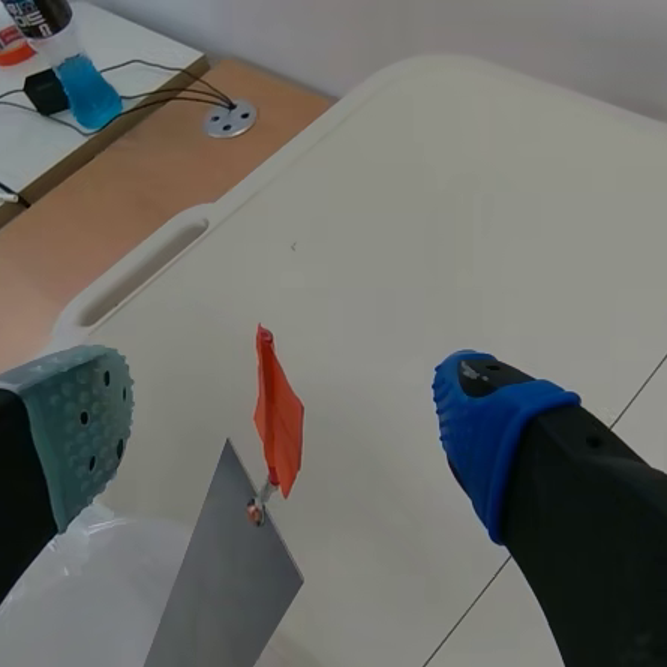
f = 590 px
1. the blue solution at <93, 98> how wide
Approx. 2.2 inches.
